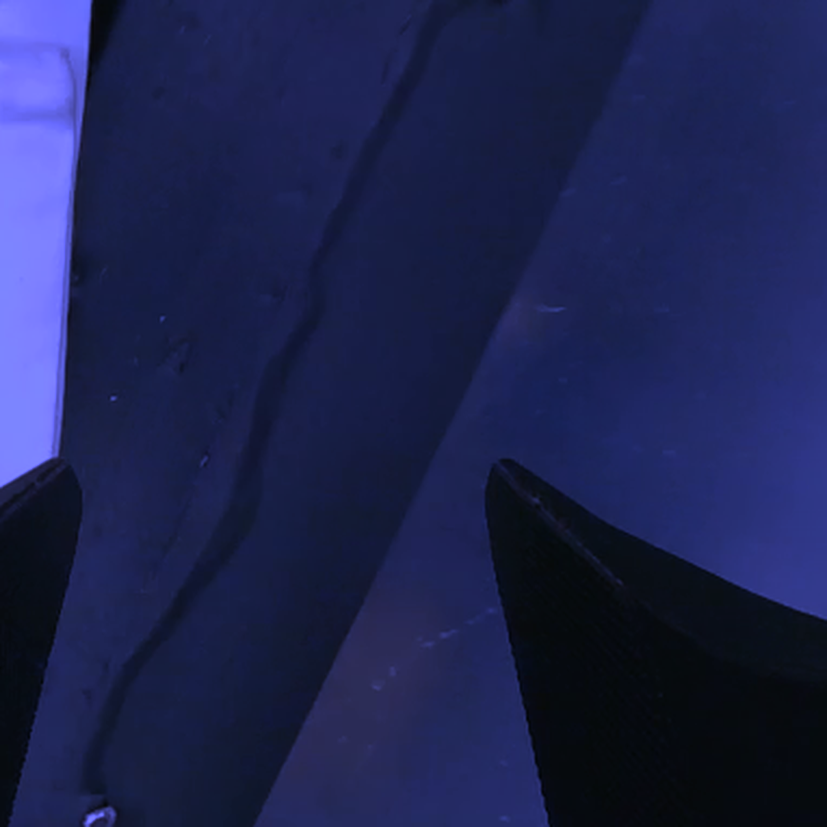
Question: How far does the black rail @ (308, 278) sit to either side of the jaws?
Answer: right: 0.005 meters

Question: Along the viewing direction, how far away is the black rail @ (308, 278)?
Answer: 0.211 meters

